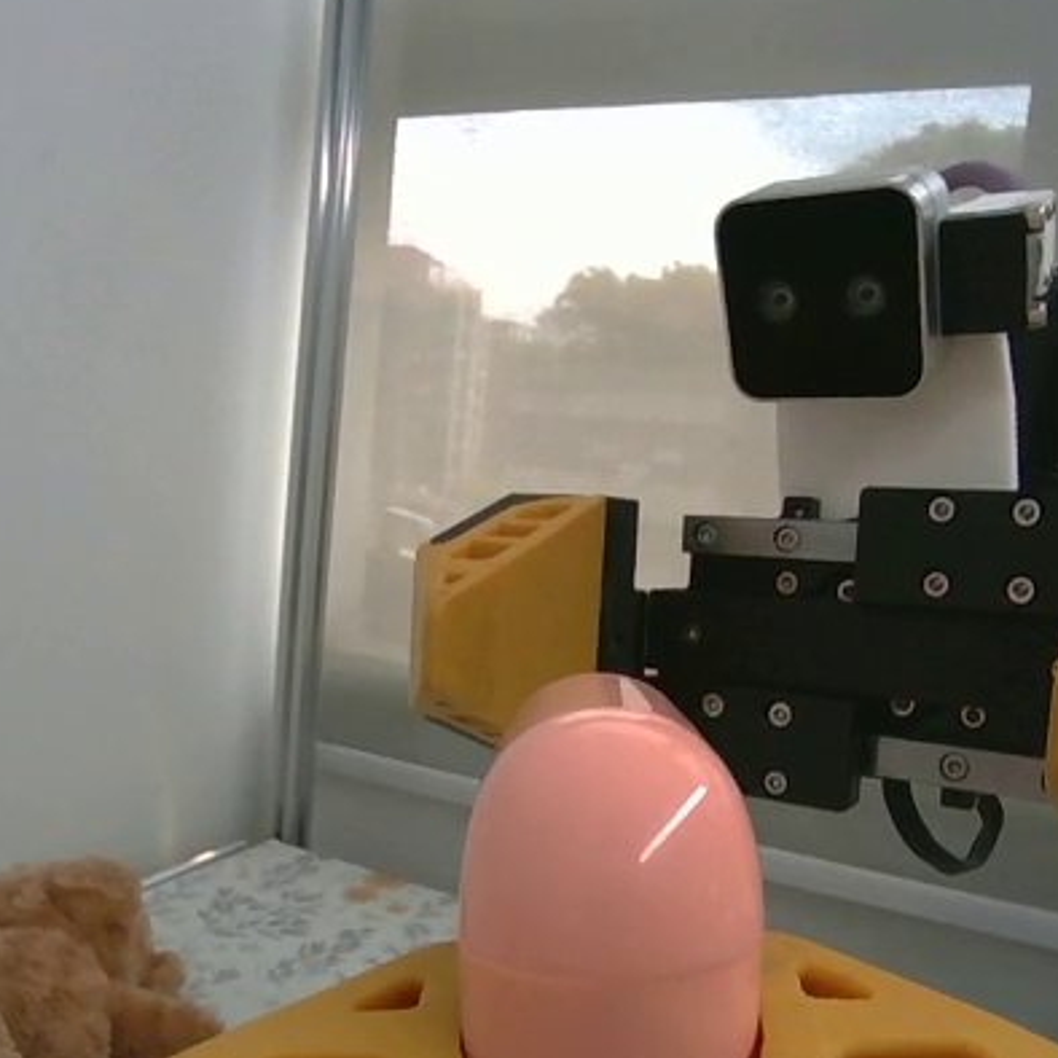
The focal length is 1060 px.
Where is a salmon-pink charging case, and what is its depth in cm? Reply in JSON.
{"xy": [610, 887], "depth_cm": 6.5}
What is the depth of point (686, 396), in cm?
86.6
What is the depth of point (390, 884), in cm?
87.6
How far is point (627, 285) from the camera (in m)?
0.875
